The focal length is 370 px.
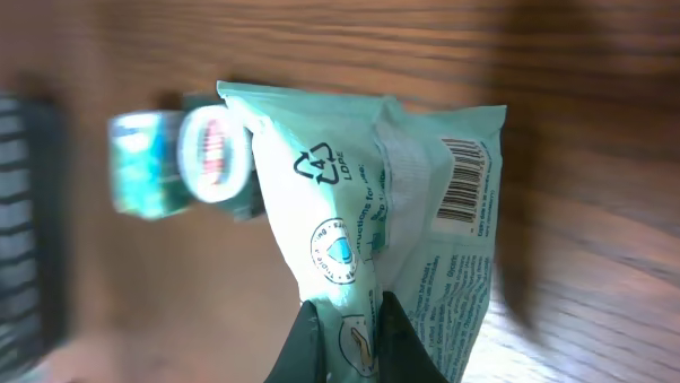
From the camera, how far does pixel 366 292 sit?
0.08m

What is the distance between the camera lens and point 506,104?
0.14 meters

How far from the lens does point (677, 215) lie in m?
0.12

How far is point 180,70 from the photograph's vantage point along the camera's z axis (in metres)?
0.27

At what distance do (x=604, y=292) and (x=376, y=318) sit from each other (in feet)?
0.33

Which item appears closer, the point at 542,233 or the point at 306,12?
the point at 542,233

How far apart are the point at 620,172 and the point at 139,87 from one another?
33.5 centimetres

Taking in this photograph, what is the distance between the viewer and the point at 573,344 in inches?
5.35

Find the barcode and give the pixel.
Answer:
[469,184]

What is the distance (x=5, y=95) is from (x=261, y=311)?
0.40m

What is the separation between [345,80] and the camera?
7.24 inches

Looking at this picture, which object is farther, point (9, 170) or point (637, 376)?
point (9, 170)

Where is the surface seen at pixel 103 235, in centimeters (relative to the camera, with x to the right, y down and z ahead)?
(-25.8, 4.8, 39.5)

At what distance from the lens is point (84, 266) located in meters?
0.44

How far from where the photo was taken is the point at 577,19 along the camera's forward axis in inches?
4.90

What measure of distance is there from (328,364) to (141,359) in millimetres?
395

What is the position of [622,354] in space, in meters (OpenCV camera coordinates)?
(0.099, 0.057, 0.127)
